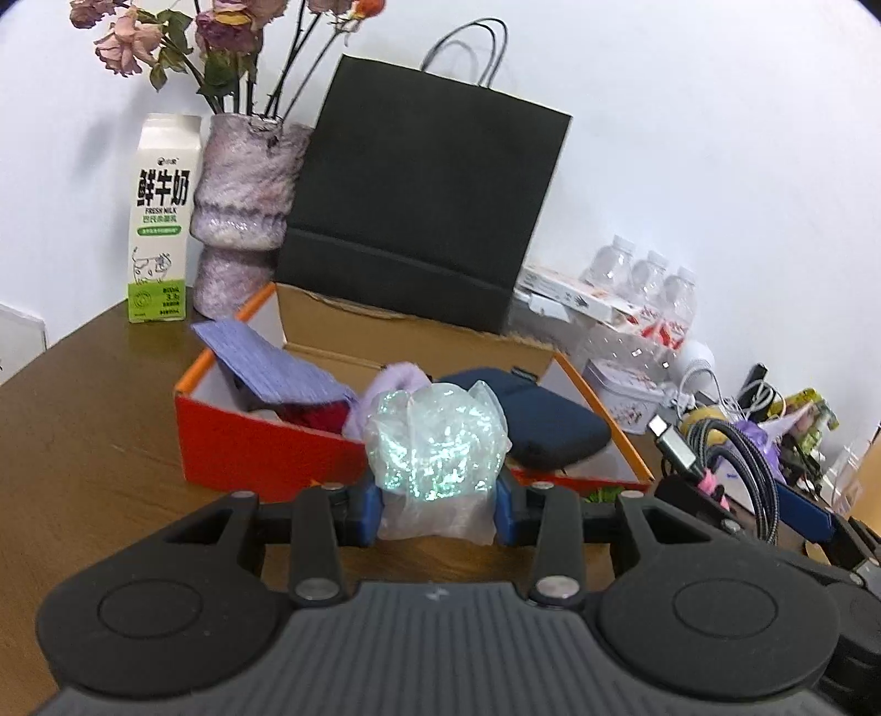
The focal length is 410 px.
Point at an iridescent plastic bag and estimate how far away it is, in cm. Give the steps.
Pixel: (435, 443)
Edge pixels: (371, 468), (502, 461)
Size in pixels = sqrt((502 - 371)^2 + (468 - 461)^2) = 131 px
Physical size: about 4.0 cm
Distance = focal length * physical size / size in pixels = 410 * 4.0 / 131 = 12.5 cm
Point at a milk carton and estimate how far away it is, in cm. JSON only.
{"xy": [169, 147], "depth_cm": 30.9}
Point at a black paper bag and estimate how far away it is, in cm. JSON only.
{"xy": [423, 180], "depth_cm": 38.3}
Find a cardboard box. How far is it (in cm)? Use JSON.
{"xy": [230, 448], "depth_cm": 21.4}
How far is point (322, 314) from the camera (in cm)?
41.6
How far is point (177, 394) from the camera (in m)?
0.200
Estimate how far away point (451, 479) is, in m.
0.118
